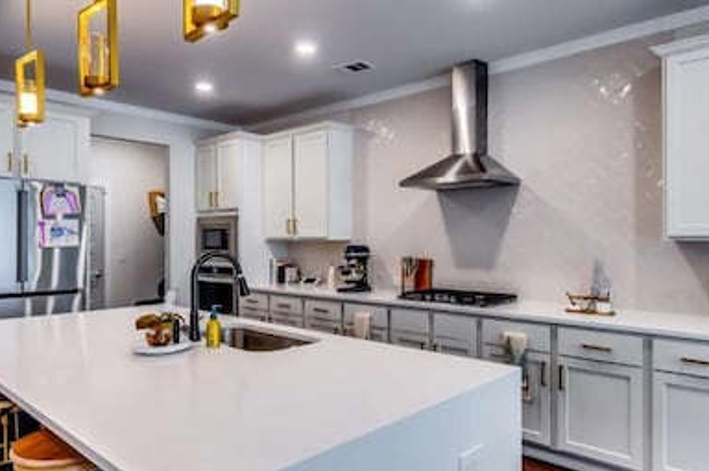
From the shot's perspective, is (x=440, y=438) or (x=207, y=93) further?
(x=207, y=93)

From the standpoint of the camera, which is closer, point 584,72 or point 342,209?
point 584,72

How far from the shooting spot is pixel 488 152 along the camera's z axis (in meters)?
4.02

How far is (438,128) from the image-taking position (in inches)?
172

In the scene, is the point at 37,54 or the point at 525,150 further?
the point at 525,150

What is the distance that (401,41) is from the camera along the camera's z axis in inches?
139

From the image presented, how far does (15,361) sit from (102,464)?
3.80 feet

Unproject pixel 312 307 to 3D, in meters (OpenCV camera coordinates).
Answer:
(-0.34, 0.60, 4.49)

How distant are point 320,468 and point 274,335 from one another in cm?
157

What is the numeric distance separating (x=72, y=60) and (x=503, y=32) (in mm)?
2962

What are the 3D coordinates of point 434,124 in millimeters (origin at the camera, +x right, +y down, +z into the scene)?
(657, -898, 4392)

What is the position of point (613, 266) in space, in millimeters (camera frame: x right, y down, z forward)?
(1646, 200, 3387)

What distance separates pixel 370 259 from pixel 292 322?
0.89 meters

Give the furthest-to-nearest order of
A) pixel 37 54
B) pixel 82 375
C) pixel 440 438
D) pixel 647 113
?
pixel 647 113
pixel 37 54
pixel 82 375
pixel 440 438

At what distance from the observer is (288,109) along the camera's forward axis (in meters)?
5.48

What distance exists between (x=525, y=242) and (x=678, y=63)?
4.79 ft

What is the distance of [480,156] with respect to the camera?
3839mm

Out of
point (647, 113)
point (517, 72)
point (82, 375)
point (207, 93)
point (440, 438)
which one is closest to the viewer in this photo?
point (440, 438)

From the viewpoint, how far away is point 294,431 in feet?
4.15

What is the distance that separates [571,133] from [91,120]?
13.3 feet

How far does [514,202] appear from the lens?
3.89 metres

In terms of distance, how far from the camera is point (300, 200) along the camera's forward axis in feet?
16.5

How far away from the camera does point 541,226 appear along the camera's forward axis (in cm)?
374
